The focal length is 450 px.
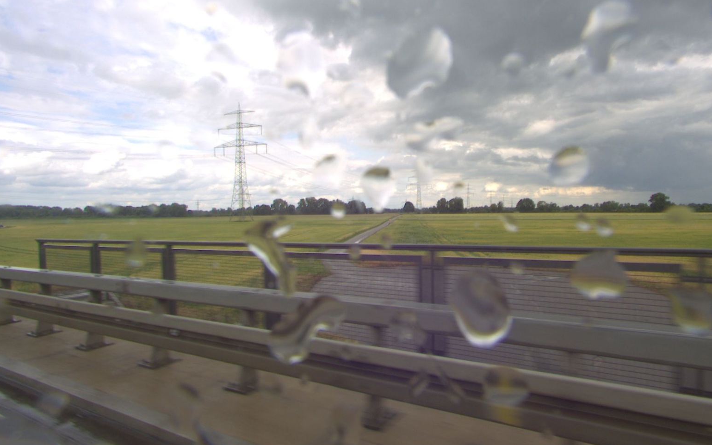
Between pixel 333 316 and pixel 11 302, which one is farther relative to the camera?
pixel 333 316

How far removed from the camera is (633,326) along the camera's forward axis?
2221 cm

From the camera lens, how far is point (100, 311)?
189 inches

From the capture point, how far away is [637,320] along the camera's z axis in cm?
2325

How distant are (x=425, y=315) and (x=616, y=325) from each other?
9.92 m

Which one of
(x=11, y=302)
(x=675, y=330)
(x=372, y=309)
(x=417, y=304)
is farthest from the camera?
(x=417, y=304)

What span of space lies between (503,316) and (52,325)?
23071 millimetres

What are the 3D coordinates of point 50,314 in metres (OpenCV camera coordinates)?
(-3.56, 1.04, 5.54)

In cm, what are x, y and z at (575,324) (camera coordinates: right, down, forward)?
(1170, 520, 2344)

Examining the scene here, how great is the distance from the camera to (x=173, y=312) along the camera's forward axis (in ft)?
20.6

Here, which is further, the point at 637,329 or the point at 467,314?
the point at 467,314

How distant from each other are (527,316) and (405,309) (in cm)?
702

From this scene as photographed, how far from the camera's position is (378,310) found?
2669cm

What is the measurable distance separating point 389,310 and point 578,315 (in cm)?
1079

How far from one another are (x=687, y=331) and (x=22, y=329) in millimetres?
25196

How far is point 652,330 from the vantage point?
69.8 feet

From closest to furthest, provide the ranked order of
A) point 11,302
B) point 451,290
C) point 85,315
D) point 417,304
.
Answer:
point 451,290 → point 85,315 → point 11,302 → point 417,304

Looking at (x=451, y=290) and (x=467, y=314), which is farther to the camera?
(x=467, y=314)

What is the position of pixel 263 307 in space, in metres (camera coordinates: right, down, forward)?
(-5.20, 4.63, 26.19)

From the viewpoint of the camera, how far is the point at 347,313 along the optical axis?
25894 millimetres

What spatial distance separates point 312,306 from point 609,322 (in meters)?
16.5

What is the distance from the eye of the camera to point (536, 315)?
2540 centimetres

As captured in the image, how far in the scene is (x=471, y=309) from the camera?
27.3 meters
